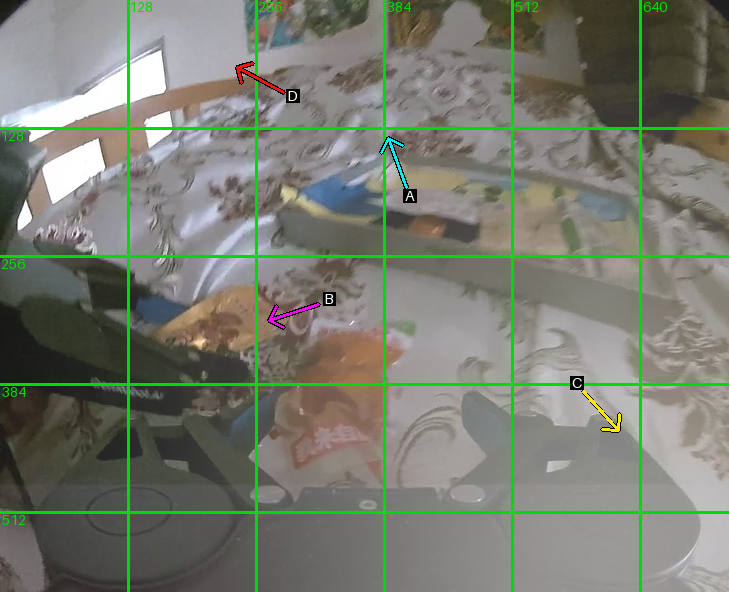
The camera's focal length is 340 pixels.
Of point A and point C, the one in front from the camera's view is point C.
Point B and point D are 54 in apart.
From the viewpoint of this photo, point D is 40 in away.
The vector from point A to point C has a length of 23 in.
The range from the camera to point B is 9 in.
